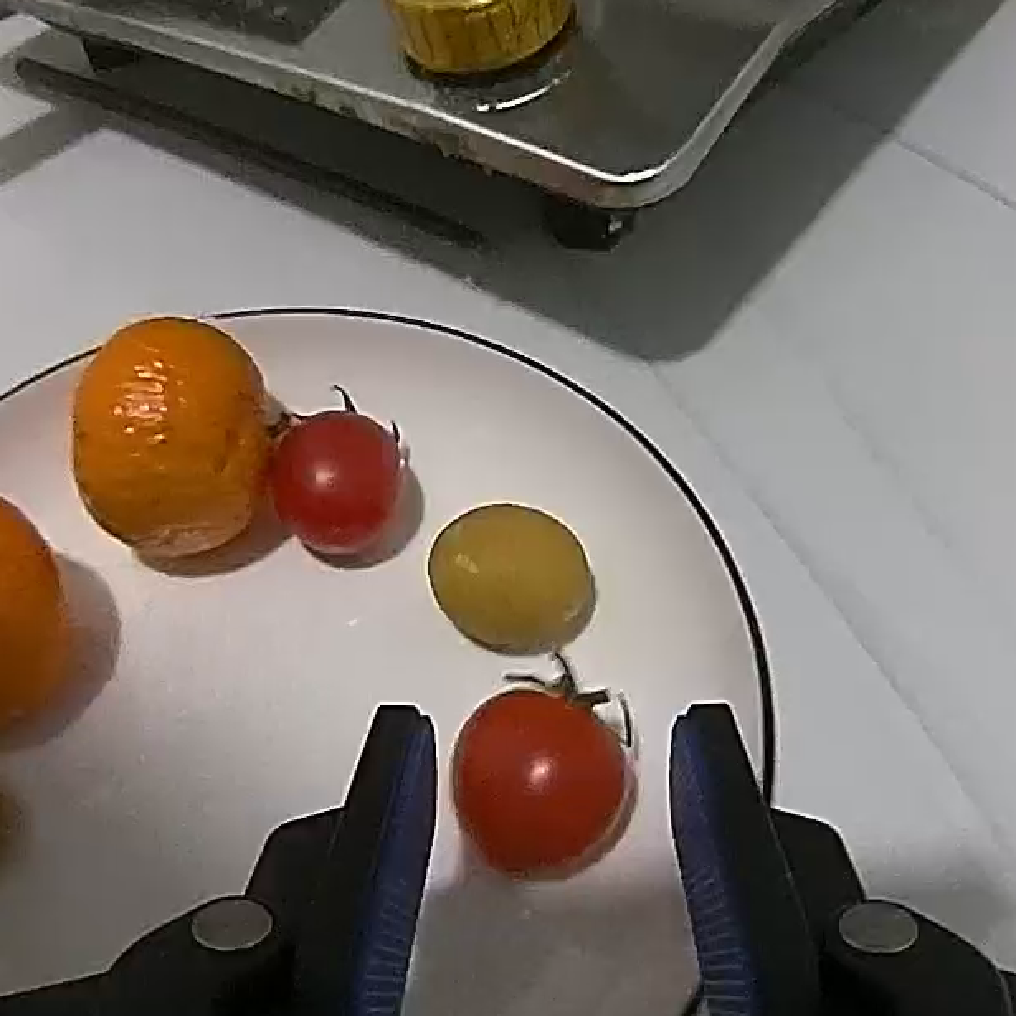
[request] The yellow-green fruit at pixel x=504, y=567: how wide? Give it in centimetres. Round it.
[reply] 3 cm
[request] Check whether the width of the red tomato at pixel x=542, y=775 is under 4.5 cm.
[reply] Yes
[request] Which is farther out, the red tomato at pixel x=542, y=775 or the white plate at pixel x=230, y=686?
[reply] The white plate
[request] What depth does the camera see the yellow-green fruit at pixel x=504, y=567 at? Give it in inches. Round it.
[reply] 7 in
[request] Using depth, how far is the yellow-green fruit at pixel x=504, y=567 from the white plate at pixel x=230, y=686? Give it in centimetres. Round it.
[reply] 6 cm
